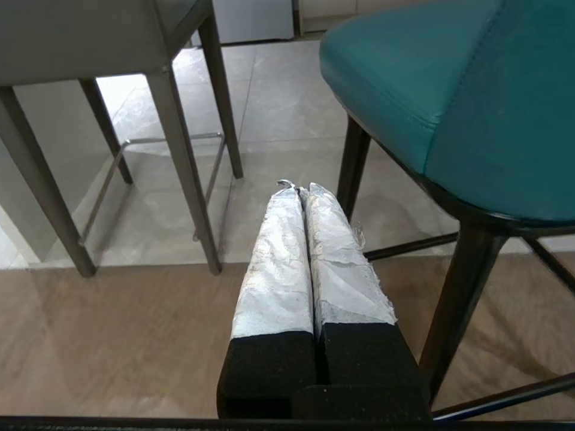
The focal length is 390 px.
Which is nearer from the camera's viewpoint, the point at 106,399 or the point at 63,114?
the point at 106,399

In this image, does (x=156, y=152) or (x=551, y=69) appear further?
(x=156, y=152)

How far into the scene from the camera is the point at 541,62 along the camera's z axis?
0.221m

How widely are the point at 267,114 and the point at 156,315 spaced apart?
3.184 ft

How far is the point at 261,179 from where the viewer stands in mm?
1253

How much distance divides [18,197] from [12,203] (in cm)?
2.6

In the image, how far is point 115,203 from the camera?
47.20 inches

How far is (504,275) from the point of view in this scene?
3.018ft

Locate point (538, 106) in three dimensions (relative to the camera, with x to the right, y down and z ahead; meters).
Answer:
(0.148, -0.064, 0.238)

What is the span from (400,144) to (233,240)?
753 mm

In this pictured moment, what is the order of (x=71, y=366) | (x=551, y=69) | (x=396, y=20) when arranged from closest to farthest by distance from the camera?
(x=551, y=69) → (x=396, y=20) → (x=71, y=366)

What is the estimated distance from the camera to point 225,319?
0.874 metres

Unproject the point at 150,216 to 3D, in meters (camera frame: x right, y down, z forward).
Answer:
(-0.416, 0.003, 1.147)

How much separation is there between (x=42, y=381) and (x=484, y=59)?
939mm

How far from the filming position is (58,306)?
91.4 cm

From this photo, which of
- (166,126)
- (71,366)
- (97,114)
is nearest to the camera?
(166,126)

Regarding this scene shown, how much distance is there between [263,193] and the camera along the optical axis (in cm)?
120.3

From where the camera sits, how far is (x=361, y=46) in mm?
436

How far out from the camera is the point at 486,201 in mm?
301

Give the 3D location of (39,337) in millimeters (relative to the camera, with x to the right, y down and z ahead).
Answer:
(-573, 283, 852)

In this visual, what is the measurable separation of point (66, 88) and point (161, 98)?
72.6cm

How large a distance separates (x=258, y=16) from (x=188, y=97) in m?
0.741

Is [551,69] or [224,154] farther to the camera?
[224,154]
